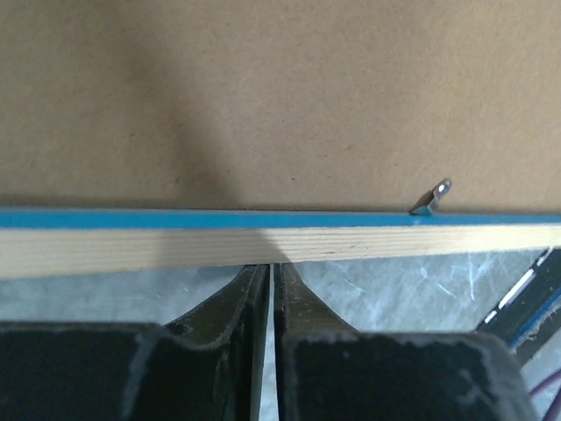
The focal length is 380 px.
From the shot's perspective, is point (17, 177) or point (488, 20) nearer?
point (17, 177)

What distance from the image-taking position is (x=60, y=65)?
0.299ft

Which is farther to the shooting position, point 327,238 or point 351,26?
point 327,238

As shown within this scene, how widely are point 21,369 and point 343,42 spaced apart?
0.367 feet

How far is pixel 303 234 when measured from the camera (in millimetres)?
147

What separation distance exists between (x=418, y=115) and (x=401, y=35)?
33 millimetres

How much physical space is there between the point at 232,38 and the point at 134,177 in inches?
1.96

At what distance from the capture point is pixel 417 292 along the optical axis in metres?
0.211

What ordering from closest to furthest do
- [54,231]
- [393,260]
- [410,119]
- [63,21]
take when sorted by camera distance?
1. [63,21]
2. [54,231]
3. [410,119]
4. [393,260]

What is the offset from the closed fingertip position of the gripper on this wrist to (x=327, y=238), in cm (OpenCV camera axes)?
(2.3, -0.7, 0.3)

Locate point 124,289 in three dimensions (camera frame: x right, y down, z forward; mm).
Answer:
(-57, 29, 139)

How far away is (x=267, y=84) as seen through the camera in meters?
0.114

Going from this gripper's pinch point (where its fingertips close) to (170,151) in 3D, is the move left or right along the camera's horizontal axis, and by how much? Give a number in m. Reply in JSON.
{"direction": "left", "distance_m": 0.029}

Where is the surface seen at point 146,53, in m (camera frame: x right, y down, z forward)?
(-0.034, -0.040, 0.097)

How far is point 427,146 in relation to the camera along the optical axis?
153mm

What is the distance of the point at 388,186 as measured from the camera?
0.521 feet

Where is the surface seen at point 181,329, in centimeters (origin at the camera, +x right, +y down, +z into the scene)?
(-1.9, 2.3, 7.5)

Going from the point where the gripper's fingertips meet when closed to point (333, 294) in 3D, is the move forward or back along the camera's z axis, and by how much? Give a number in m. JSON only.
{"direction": "forward", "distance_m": 0.033}

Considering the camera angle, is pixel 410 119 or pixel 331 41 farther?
pixel 410 119

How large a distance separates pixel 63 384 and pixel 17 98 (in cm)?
8.6

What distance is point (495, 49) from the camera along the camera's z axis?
0.450 feet

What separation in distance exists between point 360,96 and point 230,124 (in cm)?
4.6

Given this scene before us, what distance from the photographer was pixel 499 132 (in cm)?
16.5

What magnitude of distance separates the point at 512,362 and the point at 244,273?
89 millimetres

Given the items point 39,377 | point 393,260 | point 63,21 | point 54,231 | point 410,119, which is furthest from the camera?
point 393,260

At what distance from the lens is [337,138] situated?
134 mm

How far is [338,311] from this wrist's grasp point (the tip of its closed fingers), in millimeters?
63
